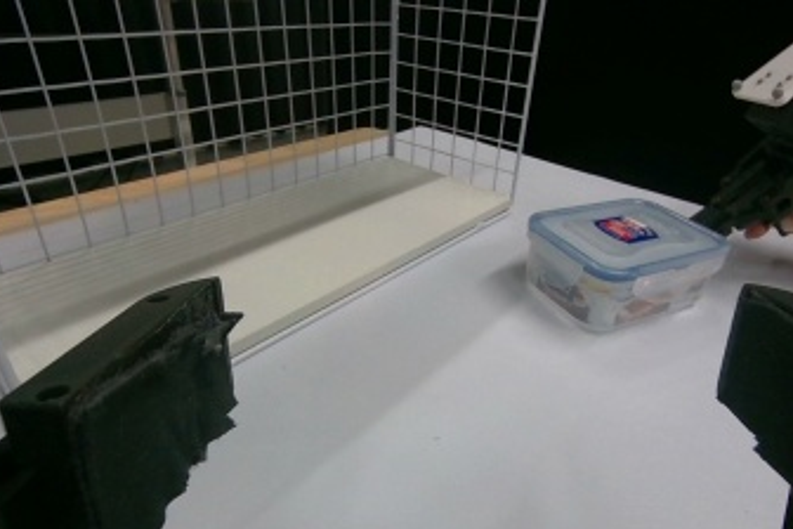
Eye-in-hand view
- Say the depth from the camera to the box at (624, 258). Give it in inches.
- 12.6 inches
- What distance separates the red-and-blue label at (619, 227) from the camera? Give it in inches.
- 14.0 inches
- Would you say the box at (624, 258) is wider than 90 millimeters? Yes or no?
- Yes
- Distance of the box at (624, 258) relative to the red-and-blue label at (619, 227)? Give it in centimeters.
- 4.4 centimeters
